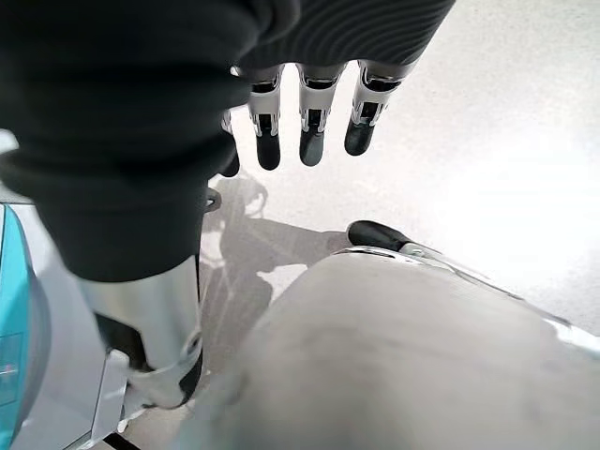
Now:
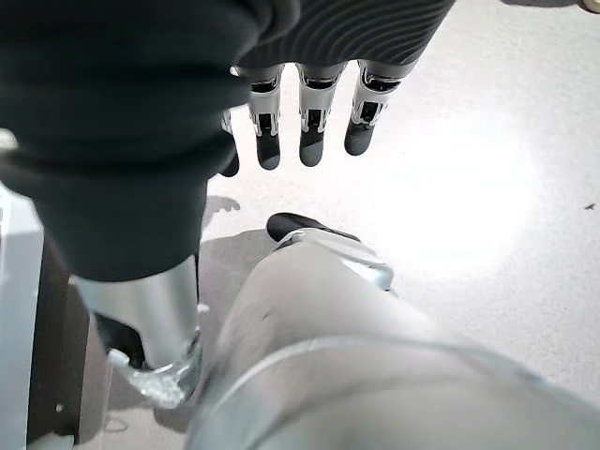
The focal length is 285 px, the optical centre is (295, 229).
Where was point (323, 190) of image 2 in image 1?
[415, 205]
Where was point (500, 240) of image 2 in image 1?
out of view
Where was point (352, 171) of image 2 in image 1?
[451, 189]
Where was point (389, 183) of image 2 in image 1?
[492, 207]
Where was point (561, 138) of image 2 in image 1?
out of view
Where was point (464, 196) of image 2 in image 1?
[579, 232]
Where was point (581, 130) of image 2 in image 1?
out of view
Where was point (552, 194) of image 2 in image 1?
out of view
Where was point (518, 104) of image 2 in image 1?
out of view
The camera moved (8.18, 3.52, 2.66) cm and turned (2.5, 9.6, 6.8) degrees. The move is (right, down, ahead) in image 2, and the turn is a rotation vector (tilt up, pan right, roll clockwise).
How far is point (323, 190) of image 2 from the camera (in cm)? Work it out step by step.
Match in image 1: (415, 205)
Lens distortion: small
With the camera's turn undone = (415, 205) rotated by (-2.5, -9.6, -6.8) degrees = (359, 208)
Disparity in x = 359 - 323 = 36 px
Pixels from centre = 359 - 295 = 64 px
Depth = (focal length * move right - pixels from centre * move ahead) / disparity = (285 * 8.18 - 64 * 2.66) / 36 = (2331.3 - 170.24) / 36 = 2161.06 / 36 = 60.0 cm
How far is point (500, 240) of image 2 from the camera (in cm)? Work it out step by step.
Match in image 1: out of view, so can't triangulate
Estimated depth ≈ 51.1 cm
